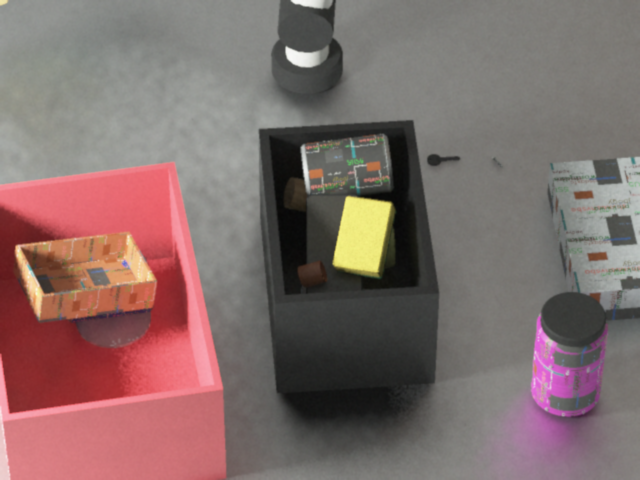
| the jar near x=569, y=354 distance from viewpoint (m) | 3.34 |
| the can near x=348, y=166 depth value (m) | 3.48 |
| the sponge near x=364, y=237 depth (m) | 3.43 |
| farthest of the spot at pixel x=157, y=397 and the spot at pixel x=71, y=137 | spot at pixel x=71, y=137 |
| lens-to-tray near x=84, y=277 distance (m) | 3.47 |
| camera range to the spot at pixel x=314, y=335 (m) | 3.39 |
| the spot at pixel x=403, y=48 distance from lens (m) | 3.89 |
